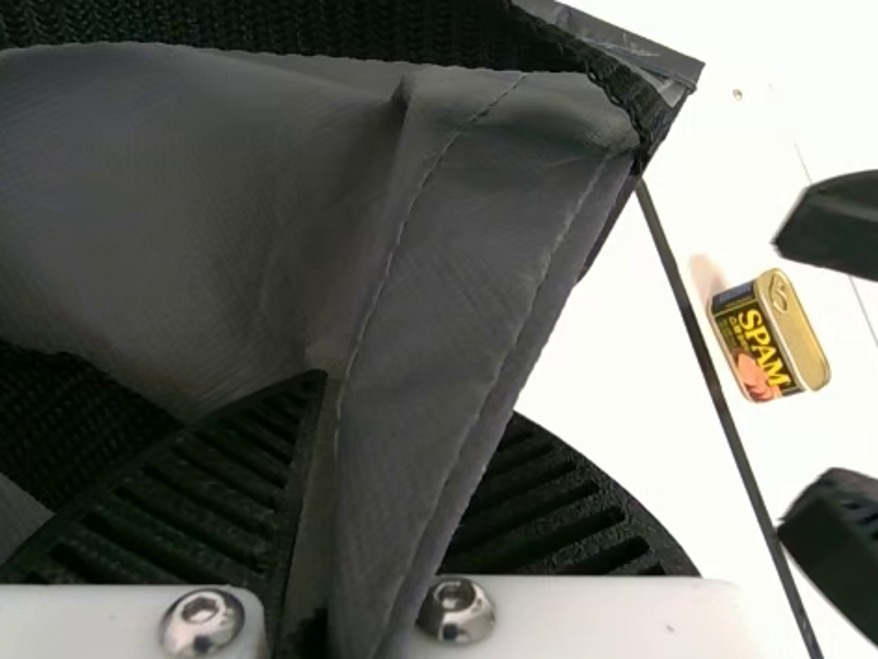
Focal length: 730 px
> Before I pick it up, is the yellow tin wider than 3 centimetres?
Yes
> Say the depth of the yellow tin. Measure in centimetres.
Roughly 54.9 centimetres
